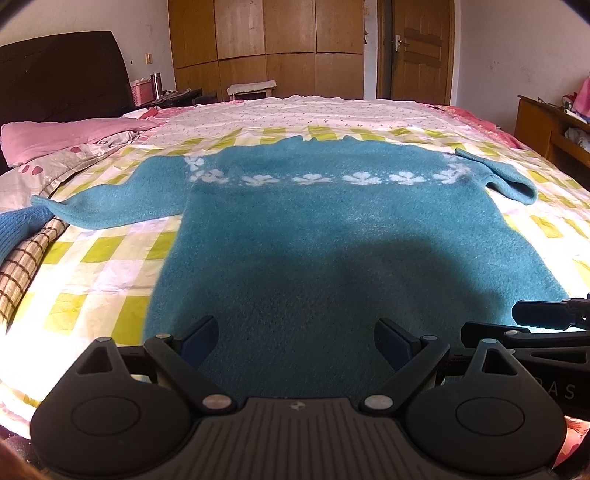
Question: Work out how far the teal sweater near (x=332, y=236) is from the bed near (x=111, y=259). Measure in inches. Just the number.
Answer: 10.5

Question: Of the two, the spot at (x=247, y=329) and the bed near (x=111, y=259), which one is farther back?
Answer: bed near (x=111, y=259)

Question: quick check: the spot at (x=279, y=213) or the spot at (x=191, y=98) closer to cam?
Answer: spot at (x=279, y=213)

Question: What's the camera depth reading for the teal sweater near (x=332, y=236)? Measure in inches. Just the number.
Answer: 10.9

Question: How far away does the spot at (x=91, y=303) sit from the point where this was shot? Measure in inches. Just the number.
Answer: 9.0

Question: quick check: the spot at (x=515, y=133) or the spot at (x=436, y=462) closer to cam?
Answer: spot at (x=436, y=462)

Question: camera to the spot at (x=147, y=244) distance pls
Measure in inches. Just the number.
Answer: 12.0

